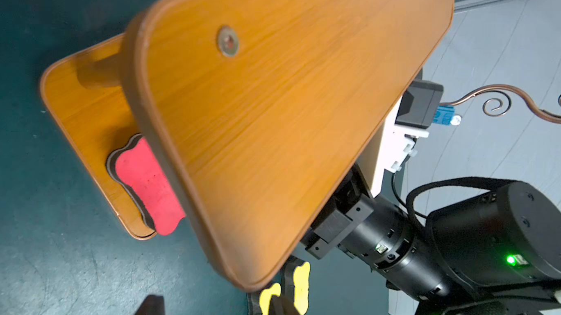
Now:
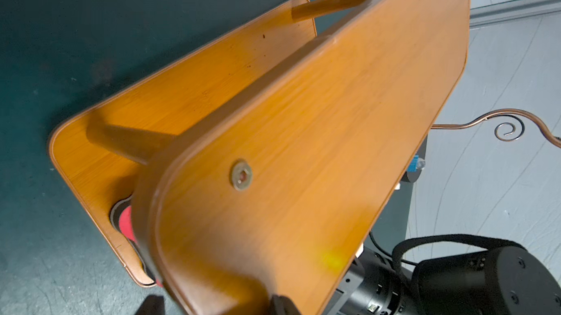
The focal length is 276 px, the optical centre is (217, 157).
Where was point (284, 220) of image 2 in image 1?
[272, 106]
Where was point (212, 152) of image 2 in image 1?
[198, 6]
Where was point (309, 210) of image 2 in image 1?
[297, 107]
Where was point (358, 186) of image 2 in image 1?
[345, 102]
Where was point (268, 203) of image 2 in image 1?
[255, 82]
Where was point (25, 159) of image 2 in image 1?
[16, 98]
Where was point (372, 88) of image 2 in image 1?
[358, 6]
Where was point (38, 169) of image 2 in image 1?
[29, 110]
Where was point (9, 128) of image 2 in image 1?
out of view
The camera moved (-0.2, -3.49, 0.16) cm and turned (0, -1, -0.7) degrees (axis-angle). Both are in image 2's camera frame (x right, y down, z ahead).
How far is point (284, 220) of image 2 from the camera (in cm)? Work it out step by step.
In image 1: (272, 106)
Lens distortion: small
Corrected for the turn = (272, 106) rotated by (0, 1, 0.7) degrees = (278, 107)
Disparity in y = 107 - 220 = -113 px
Pixels from centre = 107 - 157 = -50 px
Depth = (focal length · move down - pixels from centre · move ahead) / disparity = (276 · (-3.49) - (-50) · 0.16) / (-113) = (-963.24 - (-8)) / (-113) = -955.24 / (-113) = 8.5 cm
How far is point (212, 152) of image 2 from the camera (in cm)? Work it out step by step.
In image 1: (198, 6)
Lens distortion: small, but non-square pixels can throw off triangulation
Depth by eye ≈ 6.9 cm
